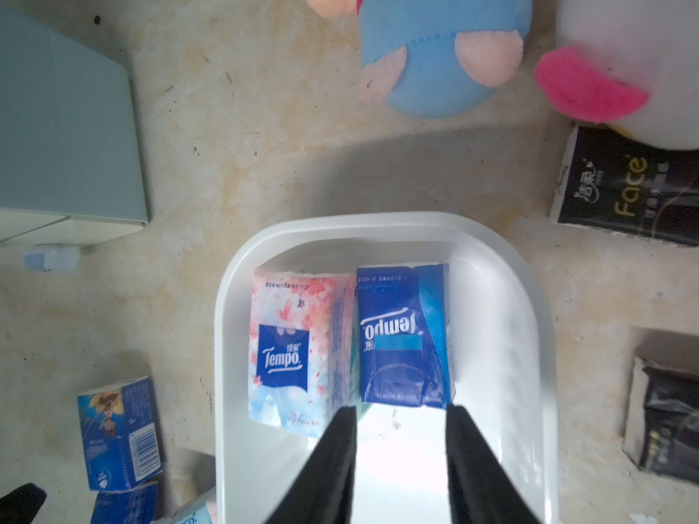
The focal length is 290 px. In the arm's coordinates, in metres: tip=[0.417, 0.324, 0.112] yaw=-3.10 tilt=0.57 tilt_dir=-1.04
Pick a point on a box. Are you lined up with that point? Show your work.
Box: at (118, 410)
Going straight down, the gripper lands at: (422, 366)
Gap right in the image ≈ -0.241 m
Gap up in the image ≈ -0.056 m
Image right, in the arm's axes = (cos(yaw), sin(yaw)) = (cos(-3.10), sin(-3.10)) = (-0.999, -0.042)
Image up, in the arm's axes = (-sin(yaw), cos(yaw)) = (0.042, -0.999)
Move = gap right × image right + gap up × image up = -0.241 × (-0.999, -0.042) + (-0.056) × (0.042, -0.999) = (0.238, 0.066) m
Target = tip + move = (0.417, 0.324) + (0.238, 0.066) = (0.655, 0.390) m
Length of the move = √(0.238² + 0.066²) = 0.247 m
Lined up (within 0.02 m)? 0.247 ≥ 0.02, so no
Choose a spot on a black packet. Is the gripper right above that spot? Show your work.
Black packet: at (636, 190)
Going straight down, the gripper lands at: (422, 366)
Gap right in the image ≈ 0.100 m
Gap up in the image ≈ 0.083 m
Image right, in the arm's axes = (cos(yaw), sin(yaw)) = (cos(-3.10), sin(-3.10)) = (-0.999, -0.042)
Image up, in the arm's axes = (-sin(yaw), cos(yaw)) = (0.042, -0.999)
Move = gap right × image right + gap up × image up = 0.100 × (-0.999, -0.042) + 0.083 × (0.042, -0.999) = (-0.096, -0.087) m
Target = tip + move = (0.417, 0.324) + (-0.096, -0.087) = (0.321, 0.237) m
Length of the move = √((-0.096)² + (-0.087)²) = 0.130 m
Lined up (within 0.02 m)? 0.130 ≥ 0.02, so no
